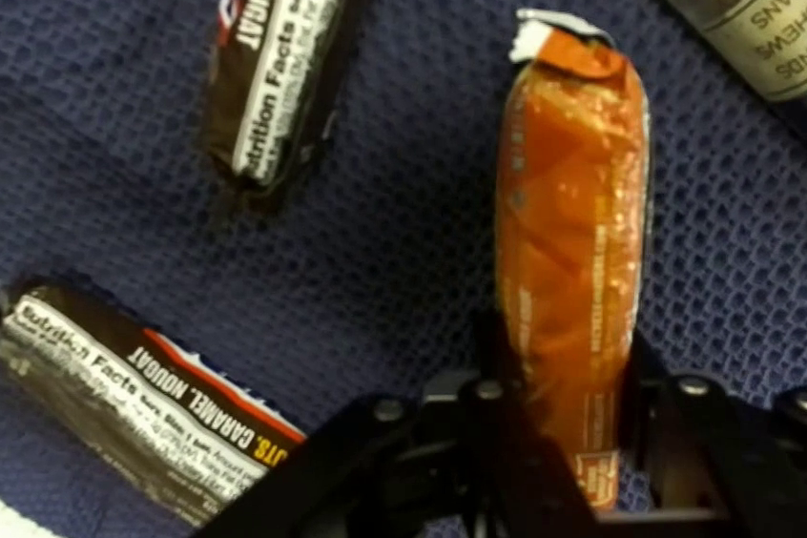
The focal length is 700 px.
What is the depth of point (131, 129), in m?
0.17
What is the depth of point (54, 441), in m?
0.20
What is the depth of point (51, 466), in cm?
20.7
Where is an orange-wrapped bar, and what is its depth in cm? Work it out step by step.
Position in the image: (571, 206)
Edges: (494, 255), (642, 266)
Size in the image = sqrt((642 - 494)^2 + (266 - 255)^2) = 148 px
Actual size: about 2.9 cm
Depth = focal length * actual size / size in the image = 700 * 2.9 / 148 = 13.7 cm
